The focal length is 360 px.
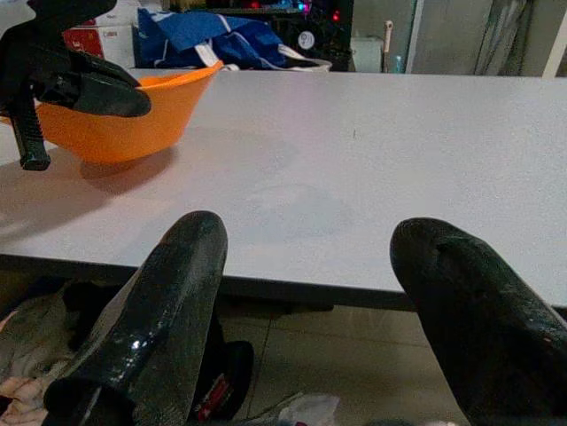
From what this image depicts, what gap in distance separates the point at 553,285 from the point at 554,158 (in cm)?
21.4

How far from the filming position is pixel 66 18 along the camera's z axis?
0.194 meters

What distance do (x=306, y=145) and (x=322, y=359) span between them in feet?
2.245

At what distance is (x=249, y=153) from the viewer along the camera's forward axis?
38.2cm

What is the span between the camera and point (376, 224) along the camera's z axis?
0.262 meters

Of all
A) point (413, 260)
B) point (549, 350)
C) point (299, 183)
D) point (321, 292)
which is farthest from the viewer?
point (299, 183)

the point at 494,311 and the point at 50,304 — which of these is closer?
the point at 494,311

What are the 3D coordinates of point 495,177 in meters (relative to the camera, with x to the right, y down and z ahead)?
(0.193, -0.030, 0.327)

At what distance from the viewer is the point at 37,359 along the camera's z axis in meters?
0.658

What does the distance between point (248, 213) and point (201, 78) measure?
142 millimetres

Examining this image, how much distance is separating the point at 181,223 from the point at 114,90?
19.0cm

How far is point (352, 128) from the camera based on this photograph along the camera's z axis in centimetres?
44.5

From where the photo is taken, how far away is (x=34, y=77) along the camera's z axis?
0.196m

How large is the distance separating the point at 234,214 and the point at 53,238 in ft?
0.419

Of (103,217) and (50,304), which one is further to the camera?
(50,304)

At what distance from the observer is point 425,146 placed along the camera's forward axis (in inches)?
15.38

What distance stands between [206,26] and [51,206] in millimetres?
747

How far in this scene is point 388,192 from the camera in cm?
30.5

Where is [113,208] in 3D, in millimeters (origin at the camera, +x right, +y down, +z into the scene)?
(-136, -1, 285)

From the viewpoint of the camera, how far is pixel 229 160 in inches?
14.40

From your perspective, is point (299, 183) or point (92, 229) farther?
point (299, 183)

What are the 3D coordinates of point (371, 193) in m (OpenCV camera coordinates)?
(0.073, -0.013, 0.302)

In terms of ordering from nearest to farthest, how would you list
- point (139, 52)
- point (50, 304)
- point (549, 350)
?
1. point (549, 350)
2. point (50, 304)
3. point (139, 52)
